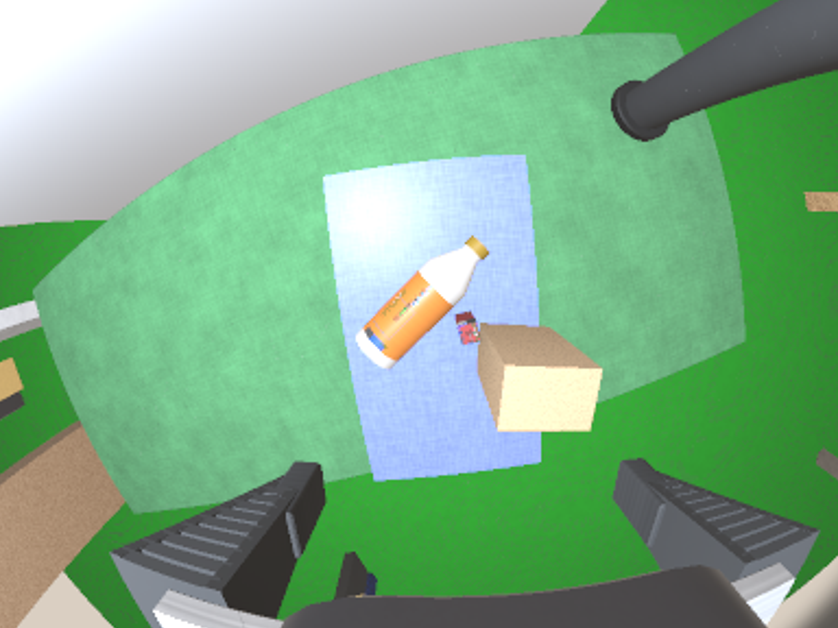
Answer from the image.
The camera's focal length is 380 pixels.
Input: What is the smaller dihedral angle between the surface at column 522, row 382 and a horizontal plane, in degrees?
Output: 0°.
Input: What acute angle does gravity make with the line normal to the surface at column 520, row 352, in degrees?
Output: 90°.
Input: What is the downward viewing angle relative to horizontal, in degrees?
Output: 79°.
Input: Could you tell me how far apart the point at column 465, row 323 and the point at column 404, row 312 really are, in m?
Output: 0.070 m.
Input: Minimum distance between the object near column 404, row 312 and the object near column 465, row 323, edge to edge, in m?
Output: 0.013 m.
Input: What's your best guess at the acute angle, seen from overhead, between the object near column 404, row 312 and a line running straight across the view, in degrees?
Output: 46°.
